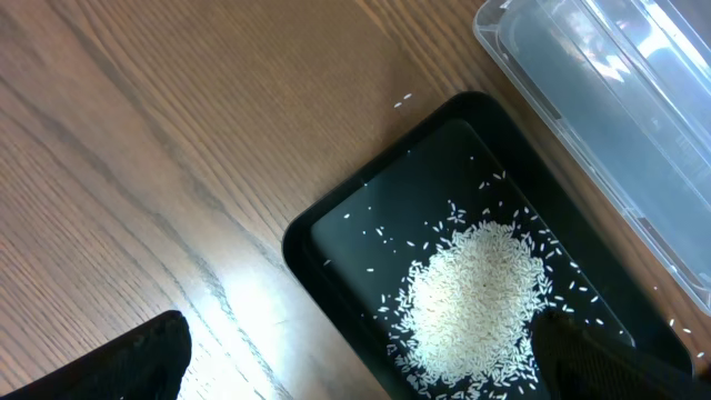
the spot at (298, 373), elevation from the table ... 0.0 centimetres
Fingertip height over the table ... 19.1 centimetres
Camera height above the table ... 28.7 centimetres
